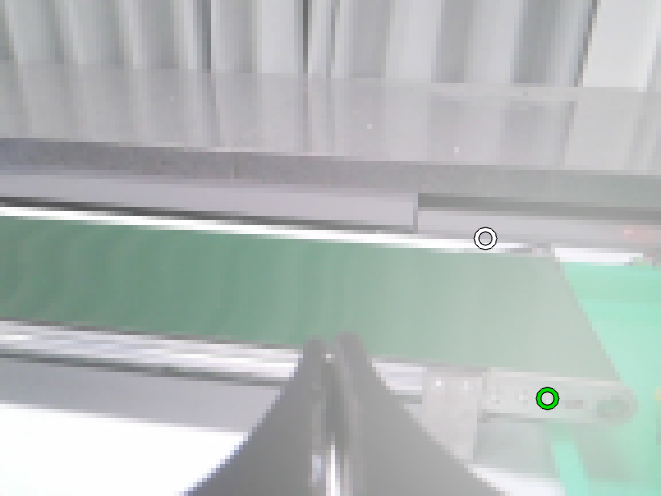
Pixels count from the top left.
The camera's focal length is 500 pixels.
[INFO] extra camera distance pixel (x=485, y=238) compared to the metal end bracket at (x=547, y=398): 32.8 centimetres.
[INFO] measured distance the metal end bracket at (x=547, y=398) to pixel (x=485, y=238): 34.6 centimetres.
